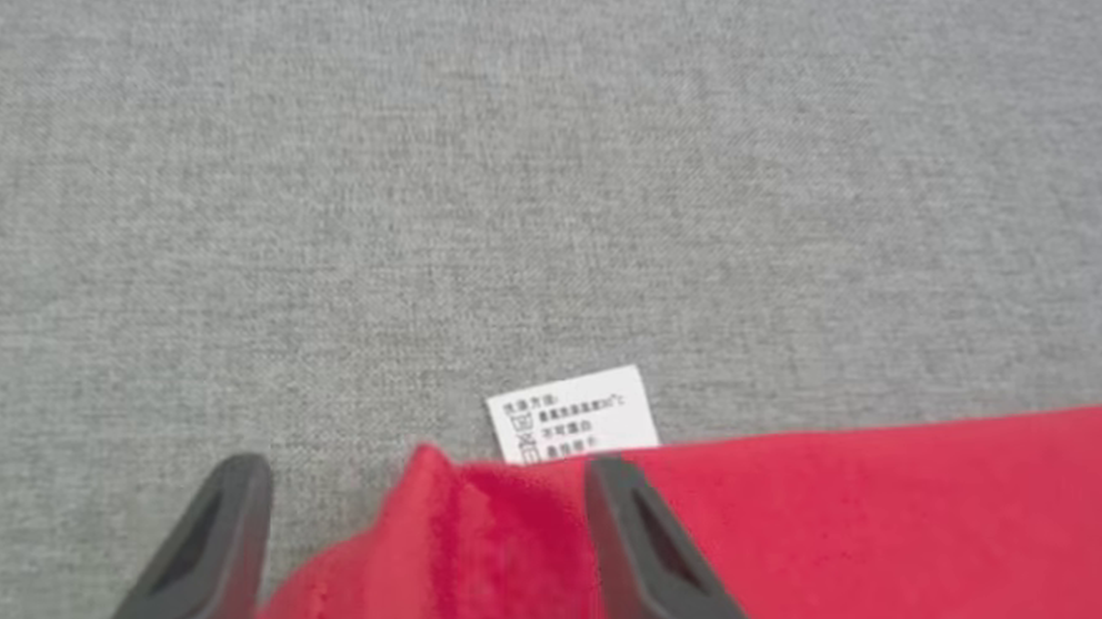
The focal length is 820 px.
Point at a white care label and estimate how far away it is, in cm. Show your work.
Position in the image: (571, 414)
Endpoints: (496, 438), (649, 402)
Apparent size = sqrt((649 - 496)^2 + (438 - 402)^2) = 157 px
Actual size ≈ 2.7 cm
Distance = focal length * actual size / apparent size = 820 * 2.7 / 157 = 14.1 cm
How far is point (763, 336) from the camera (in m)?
0.144
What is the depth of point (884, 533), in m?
0.129
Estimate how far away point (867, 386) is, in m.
0.141
